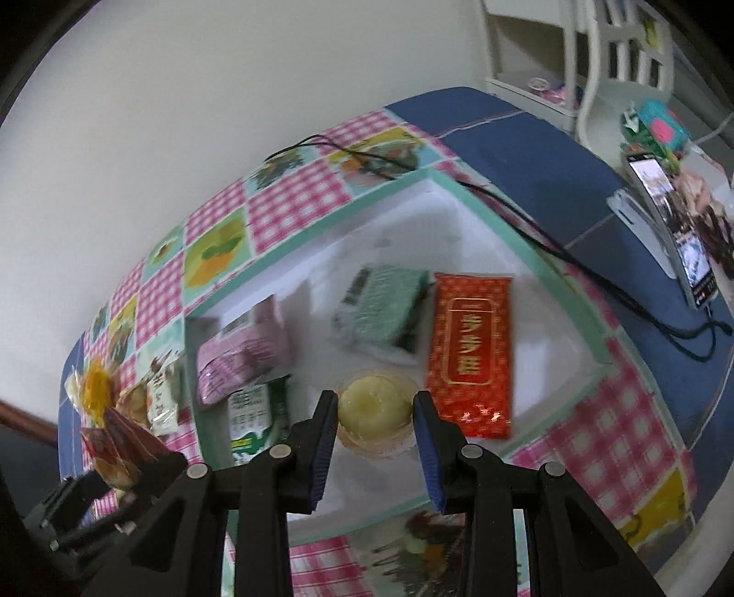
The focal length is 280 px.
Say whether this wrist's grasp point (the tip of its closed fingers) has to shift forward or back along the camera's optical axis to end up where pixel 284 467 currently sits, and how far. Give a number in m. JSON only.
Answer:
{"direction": "back", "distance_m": 0.059}

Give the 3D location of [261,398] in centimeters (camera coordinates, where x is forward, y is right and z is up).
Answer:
(18.5, -7.9, -5.3)

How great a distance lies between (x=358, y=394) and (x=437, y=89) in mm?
547

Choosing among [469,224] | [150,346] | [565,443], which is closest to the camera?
[565,443]

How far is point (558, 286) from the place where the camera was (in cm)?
16.0

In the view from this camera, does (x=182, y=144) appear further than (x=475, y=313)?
Yes

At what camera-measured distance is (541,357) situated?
0.17 metres

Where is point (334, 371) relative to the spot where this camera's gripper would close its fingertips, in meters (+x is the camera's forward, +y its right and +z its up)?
(0.077, -0.029, 0.001)

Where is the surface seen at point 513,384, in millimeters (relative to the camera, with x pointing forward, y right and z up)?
(164, 92, -40)

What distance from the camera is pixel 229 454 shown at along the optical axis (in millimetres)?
200

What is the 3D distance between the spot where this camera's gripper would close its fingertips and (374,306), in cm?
7.5

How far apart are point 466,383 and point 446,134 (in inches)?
12.28

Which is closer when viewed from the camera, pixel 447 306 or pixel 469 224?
pixel 447 306

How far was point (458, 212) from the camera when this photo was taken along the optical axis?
231mm

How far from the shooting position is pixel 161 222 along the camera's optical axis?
1.225 ft

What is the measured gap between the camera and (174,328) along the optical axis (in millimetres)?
289

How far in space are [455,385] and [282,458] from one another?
0.12 meters

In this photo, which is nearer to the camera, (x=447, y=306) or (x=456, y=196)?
(x=447, y=306)

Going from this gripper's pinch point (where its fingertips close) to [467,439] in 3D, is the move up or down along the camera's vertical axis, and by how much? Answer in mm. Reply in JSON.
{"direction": "down", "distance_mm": 36}

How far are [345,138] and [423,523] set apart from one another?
444 mm

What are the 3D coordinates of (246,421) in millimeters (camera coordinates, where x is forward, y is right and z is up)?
(180, -90, -70)

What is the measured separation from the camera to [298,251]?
0.25 m

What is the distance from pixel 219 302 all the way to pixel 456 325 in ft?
0.73

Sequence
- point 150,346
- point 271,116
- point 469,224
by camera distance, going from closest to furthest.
point 469,224, point 150,346, point 271,116

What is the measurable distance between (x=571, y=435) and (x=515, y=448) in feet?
0.18

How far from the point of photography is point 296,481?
0.07m

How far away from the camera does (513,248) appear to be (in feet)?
0.62
